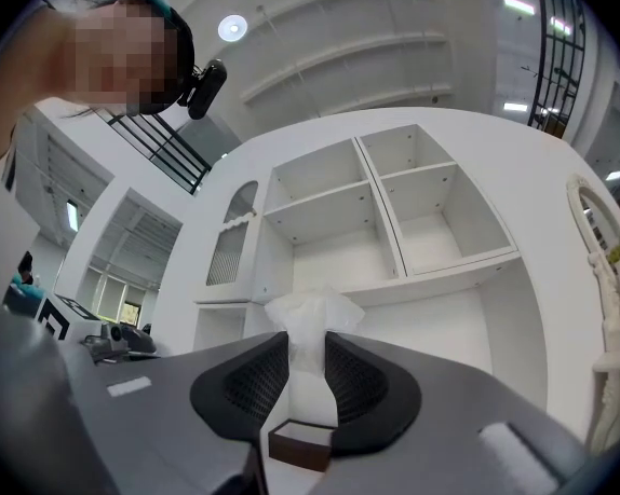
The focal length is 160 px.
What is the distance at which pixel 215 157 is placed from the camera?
10.401 ft

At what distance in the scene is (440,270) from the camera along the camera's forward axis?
283mm

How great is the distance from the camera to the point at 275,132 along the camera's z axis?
1822mm

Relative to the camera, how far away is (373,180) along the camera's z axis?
0.463m

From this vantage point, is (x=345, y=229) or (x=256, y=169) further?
(x=256, y=169)

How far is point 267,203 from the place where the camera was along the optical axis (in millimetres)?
626

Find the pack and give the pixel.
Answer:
(311, 315)

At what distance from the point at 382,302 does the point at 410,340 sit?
15.2 cm

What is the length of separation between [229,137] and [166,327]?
3.561 meters

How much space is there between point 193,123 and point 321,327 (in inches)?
167.79

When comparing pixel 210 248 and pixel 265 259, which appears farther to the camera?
pixel 210 248

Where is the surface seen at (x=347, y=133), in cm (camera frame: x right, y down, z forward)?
(29.4, -90.1, 111.7)

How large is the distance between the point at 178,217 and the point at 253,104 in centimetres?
323.7

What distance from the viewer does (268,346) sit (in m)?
0.085

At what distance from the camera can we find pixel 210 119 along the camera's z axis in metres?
2.474

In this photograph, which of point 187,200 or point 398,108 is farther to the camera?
point 187,200

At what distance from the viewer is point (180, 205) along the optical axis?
5.542ft

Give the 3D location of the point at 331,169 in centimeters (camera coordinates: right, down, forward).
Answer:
(10.3, -37.9, 74.9)
